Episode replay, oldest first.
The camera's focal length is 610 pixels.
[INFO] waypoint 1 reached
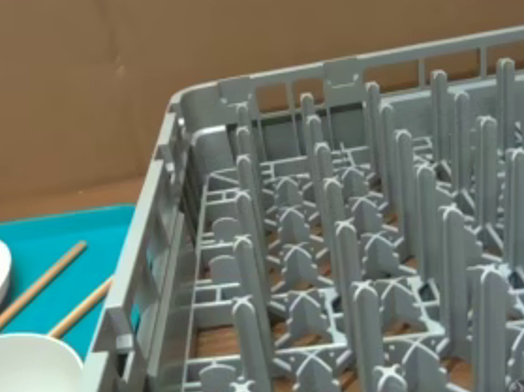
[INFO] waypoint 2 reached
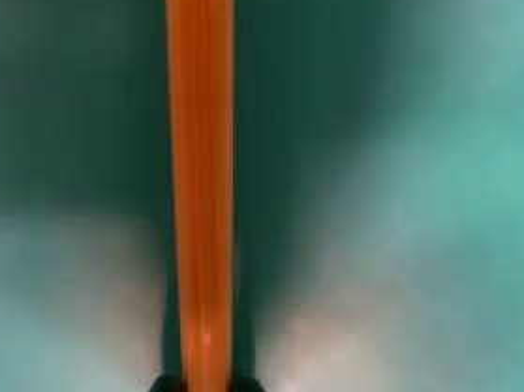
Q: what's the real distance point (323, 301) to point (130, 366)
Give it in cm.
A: Best guess: 3.3 centimeters.
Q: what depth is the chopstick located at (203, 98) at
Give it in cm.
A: The depth is 7.7 centimeters.
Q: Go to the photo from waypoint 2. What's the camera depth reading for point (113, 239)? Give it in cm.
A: 8.8 centimeters.
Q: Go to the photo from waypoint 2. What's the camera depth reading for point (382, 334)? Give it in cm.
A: 9.8 centimeters, roughly.
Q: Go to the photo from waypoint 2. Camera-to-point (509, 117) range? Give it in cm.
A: Roughly 8.2 centimeters.
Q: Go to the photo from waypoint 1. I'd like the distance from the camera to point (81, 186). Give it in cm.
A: It's roughly 64.8 centimeters from the lens.
